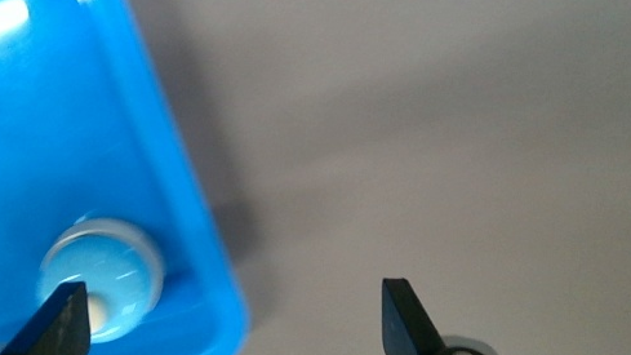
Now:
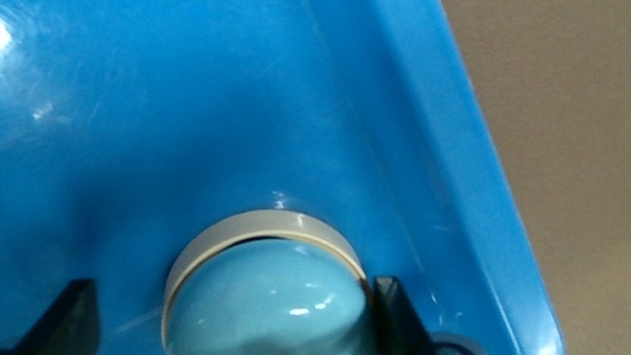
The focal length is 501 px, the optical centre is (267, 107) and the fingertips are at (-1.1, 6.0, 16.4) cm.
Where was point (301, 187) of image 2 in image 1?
[116, 206]
